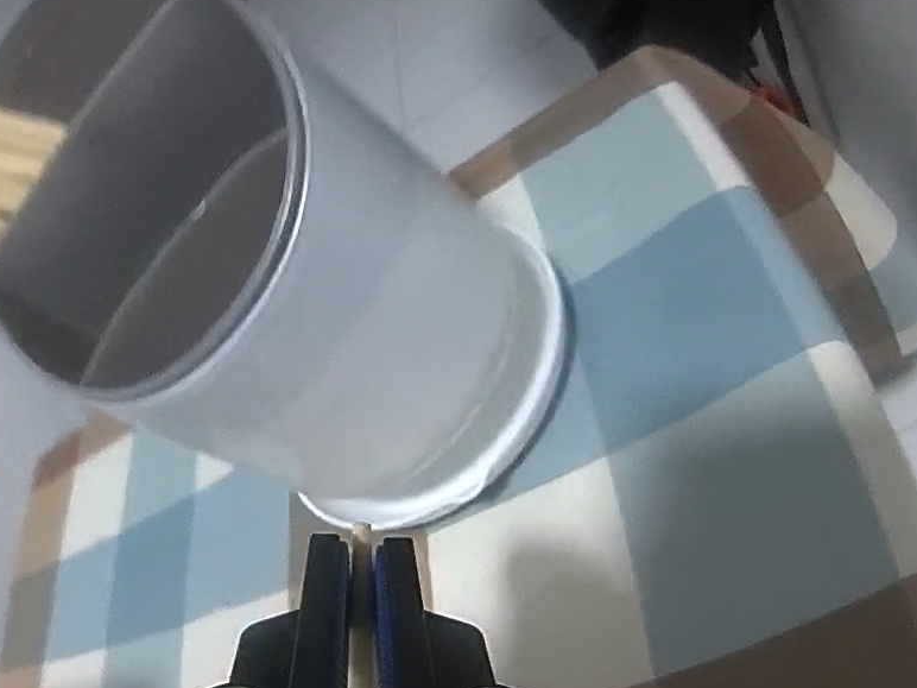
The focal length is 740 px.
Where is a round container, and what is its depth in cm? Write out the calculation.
Pixel: (236, 266)
Opposite edges: (116, 416), (371, 115)
Size in pixels = sqrt((371 - 116)**2 + (416 - 115)**2) = 394 px
Real size ~ 9.5 cm
Depth = focal length * real size / size in pixels = 740 * 9.5 / 394 = 17.8 cm
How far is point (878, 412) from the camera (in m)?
0.144
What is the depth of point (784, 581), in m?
0.142
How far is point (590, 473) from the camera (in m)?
0.194
